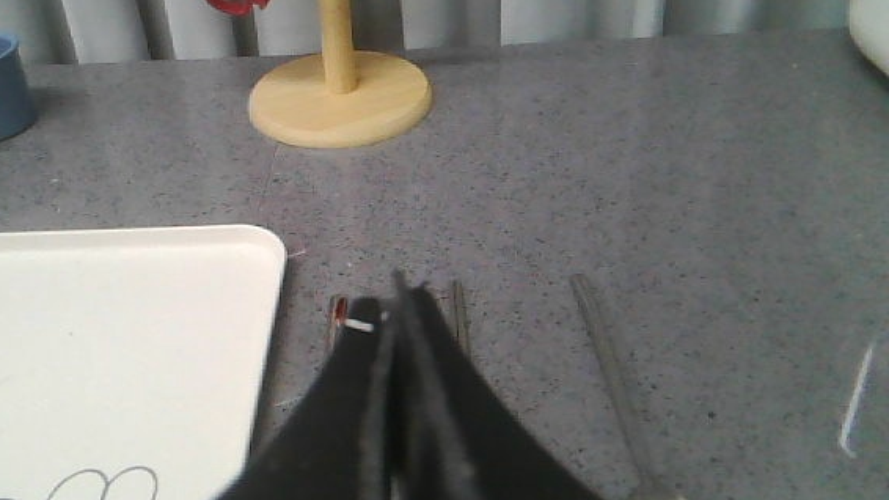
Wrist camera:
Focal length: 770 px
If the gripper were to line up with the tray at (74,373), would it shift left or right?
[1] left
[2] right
1

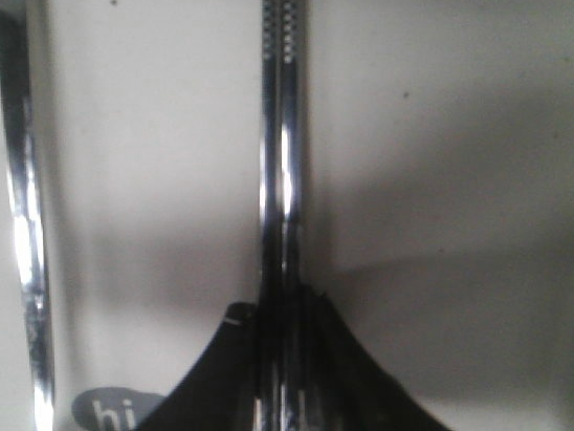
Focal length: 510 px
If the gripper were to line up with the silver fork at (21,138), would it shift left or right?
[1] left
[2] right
1

